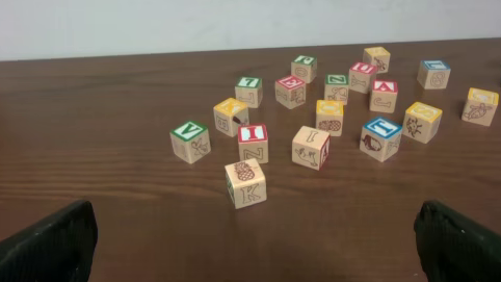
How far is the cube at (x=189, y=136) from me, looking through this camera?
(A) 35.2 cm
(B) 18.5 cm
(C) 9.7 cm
A
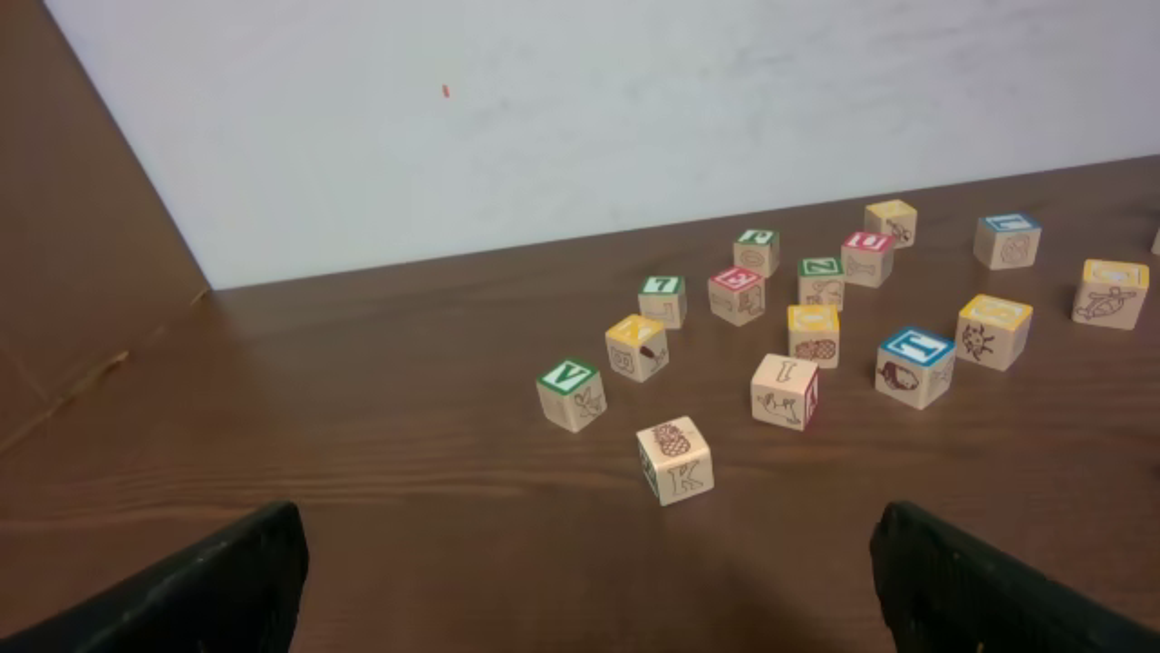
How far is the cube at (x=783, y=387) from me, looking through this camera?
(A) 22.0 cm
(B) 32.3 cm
B
